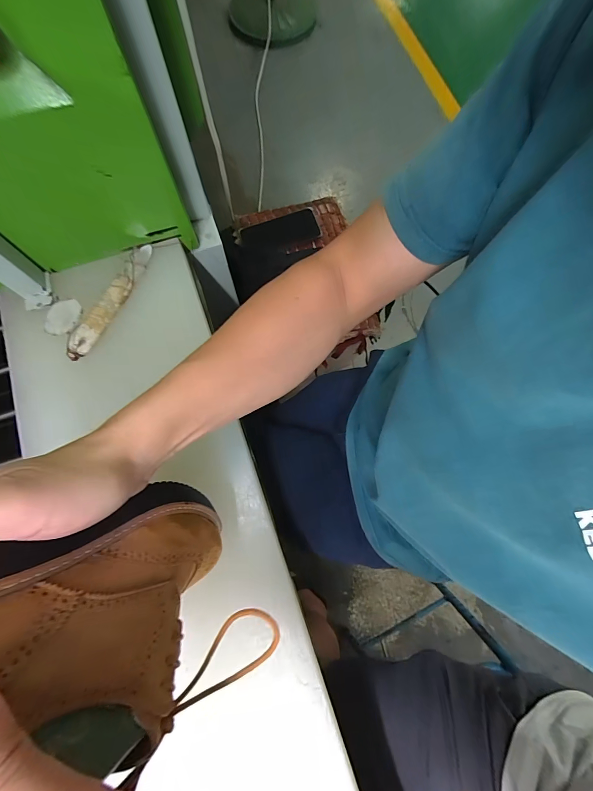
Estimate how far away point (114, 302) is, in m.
0.406
